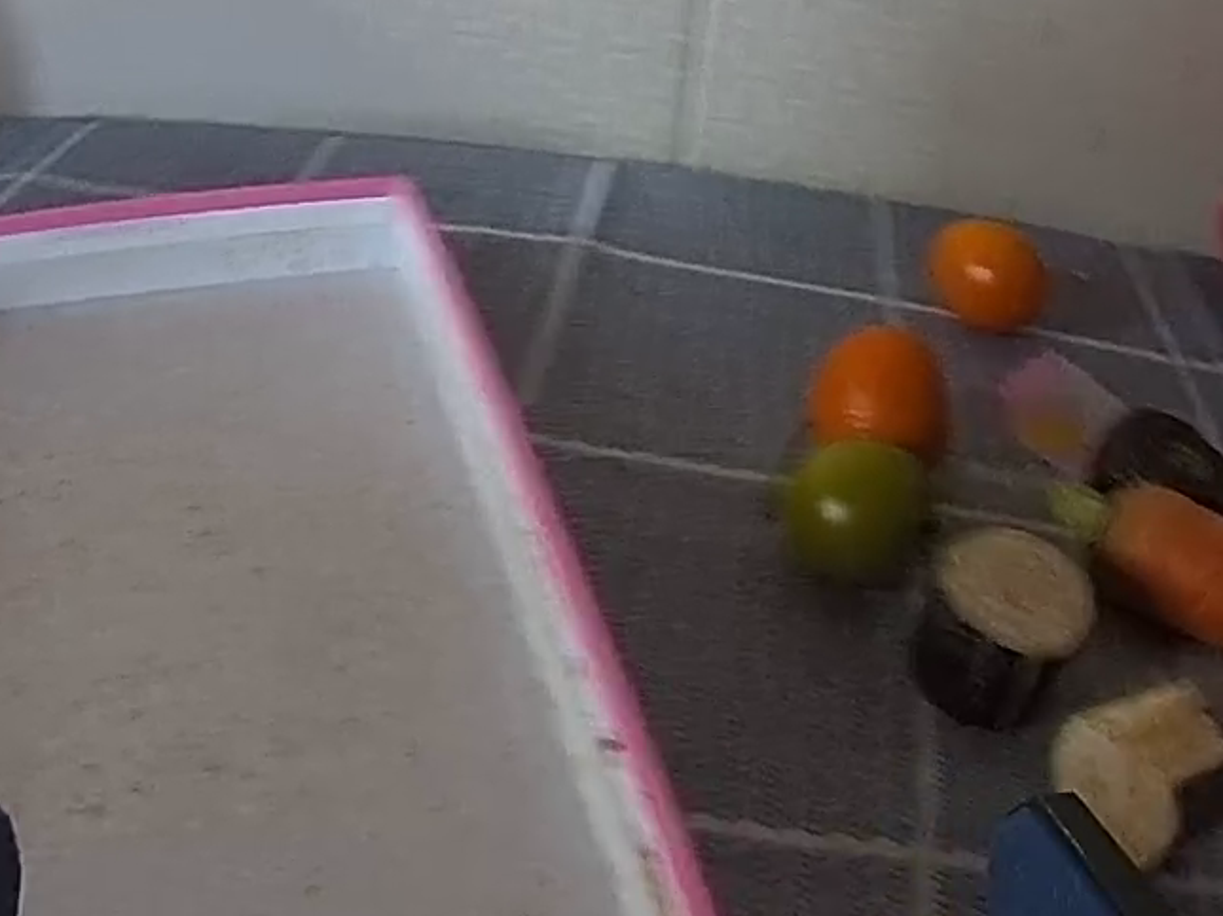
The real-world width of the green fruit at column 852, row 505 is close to 1.2 in.
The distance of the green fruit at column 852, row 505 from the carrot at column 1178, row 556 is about 3.2 in.
